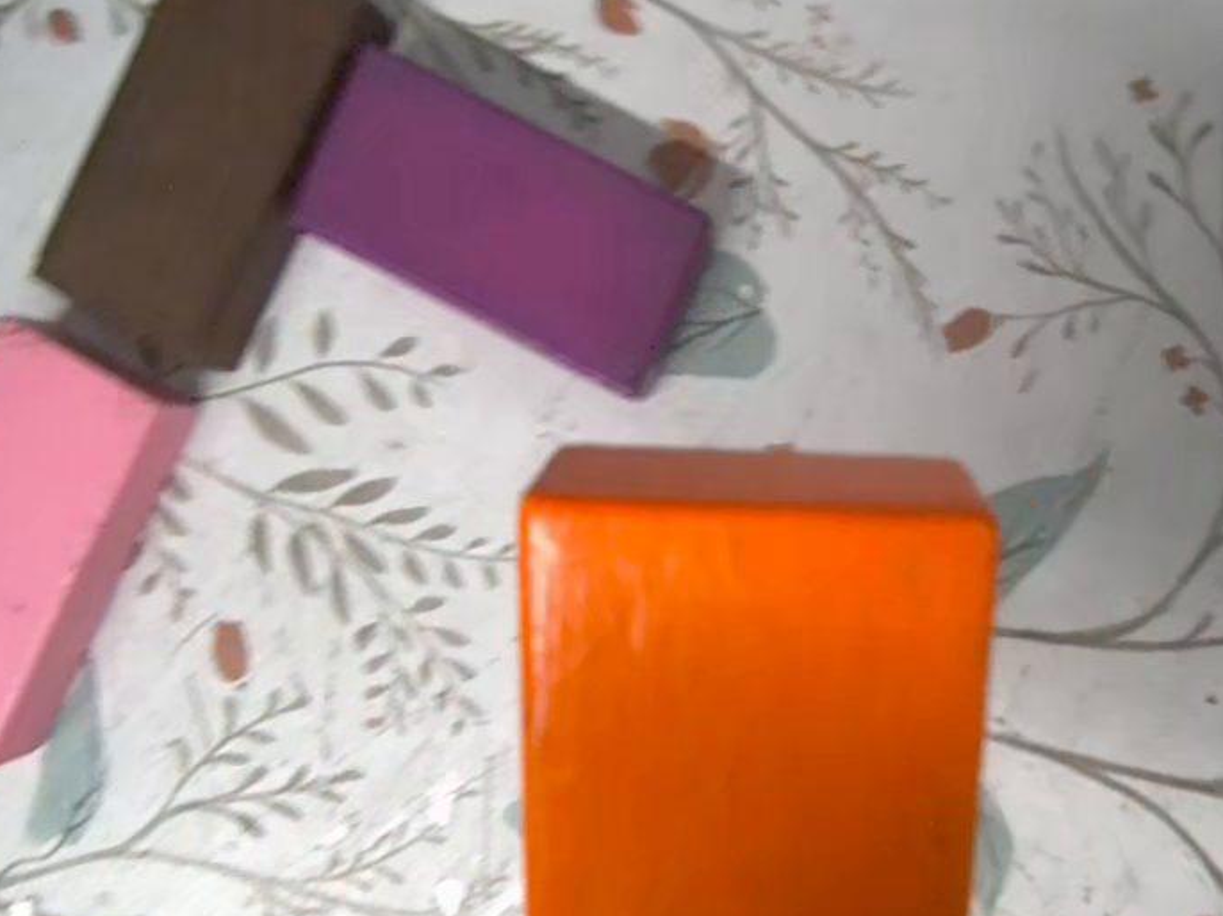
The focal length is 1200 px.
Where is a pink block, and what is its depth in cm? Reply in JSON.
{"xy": [59, 444], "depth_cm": 18.3}
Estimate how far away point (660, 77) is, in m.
0.195
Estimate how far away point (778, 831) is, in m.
0.077
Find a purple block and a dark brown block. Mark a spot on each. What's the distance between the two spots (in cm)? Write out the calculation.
Purple block: at (464, 200), depth ~ 18.1 cm
Dark brown block: at (166, 245), depth ~ 18.3 cm
Offset in the image plane ~ 4.6 cm
Depth offset = 18.3 - 18.1 = 0.2 cm
Total distance = sqrt(offset in the image plane**2 + depth offset**2) = sqrt(4.6**2 + 0.2**2) = 4.6 cm
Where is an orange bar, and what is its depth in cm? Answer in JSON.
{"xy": [760, 601], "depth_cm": 7.4}
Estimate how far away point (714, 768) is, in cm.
7.6
